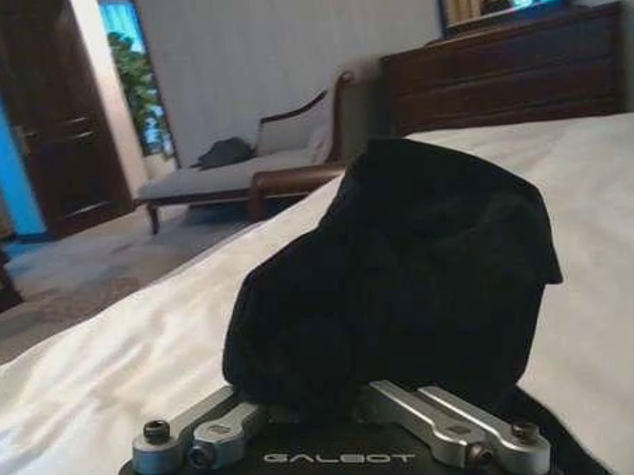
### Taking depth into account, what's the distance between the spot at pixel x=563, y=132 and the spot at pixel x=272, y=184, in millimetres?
approx. 933 mm

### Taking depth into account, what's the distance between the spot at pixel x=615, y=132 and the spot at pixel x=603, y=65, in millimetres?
approx. 1698 mm

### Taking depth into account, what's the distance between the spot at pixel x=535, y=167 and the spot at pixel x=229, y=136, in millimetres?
approx. 3498 mm

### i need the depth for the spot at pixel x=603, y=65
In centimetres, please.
approx. 254 cm

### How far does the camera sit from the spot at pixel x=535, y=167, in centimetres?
approx. 96 cm

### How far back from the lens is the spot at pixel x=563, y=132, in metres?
approx. 1.20 m

